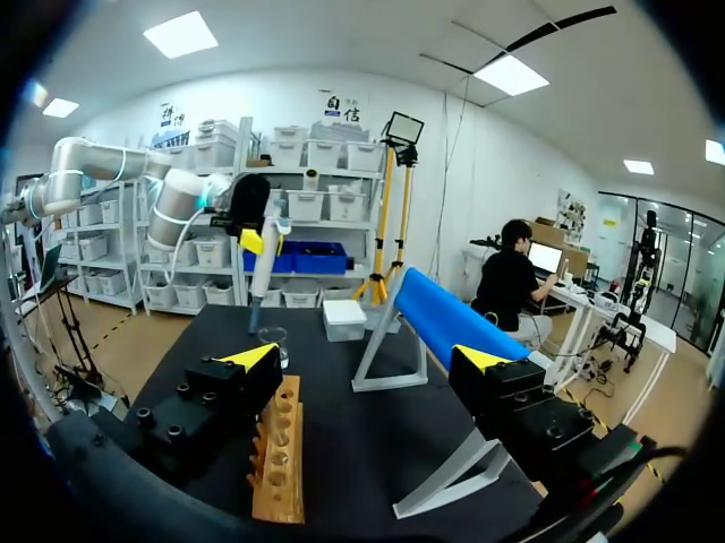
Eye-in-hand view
Guess how far the rack at x=281, y=454 is from the lens. Roughly is fine. 0.2 metres
In this image, is pixel x=376, y=120 over 3.1 metres away from the camera? No
What is the distance between pixel x=521, y=135 and the rack at x=281, y=454, measured point to point? Roughly is fine. 4.0 metres
What's farther from the viewpoint: pixel x=521, y=135 or the held pipette at x=258, y=273? Pixel x=521, y=135
Please report the distance between the lens and pixel x=246, y=103. Roughly is fine. 1.8 metres
